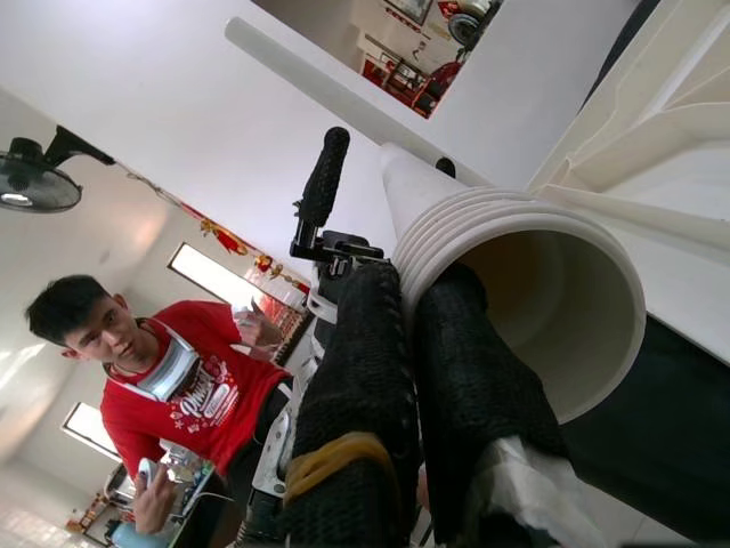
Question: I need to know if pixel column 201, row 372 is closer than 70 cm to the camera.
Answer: no

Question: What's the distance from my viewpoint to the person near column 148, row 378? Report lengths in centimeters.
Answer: 112.8 cm

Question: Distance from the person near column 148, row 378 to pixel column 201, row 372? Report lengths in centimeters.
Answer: 12.2 cm

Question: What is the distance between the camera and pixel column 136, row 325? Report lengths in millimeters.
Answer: 1088 mm

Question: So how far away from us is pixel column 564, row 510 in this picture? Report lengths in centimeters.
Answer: 5.7 cm

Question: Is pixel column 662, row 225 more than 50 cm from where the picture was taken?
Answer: no

